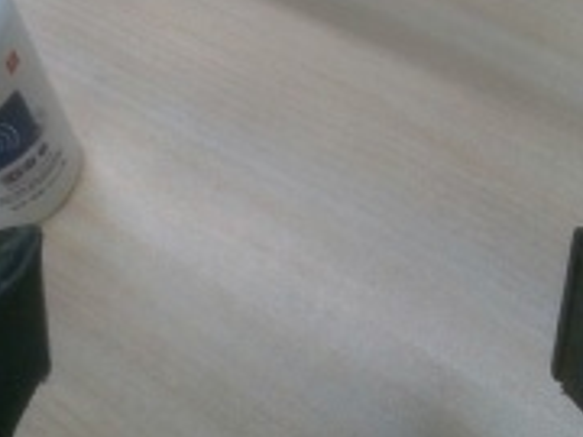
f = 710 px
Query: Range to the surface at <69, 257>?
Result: 136 millimetres
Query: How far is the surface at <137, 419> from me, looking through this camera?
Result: 125 millimetres
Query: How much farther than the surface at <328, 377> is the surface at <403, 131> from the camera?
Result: 22 millimetres
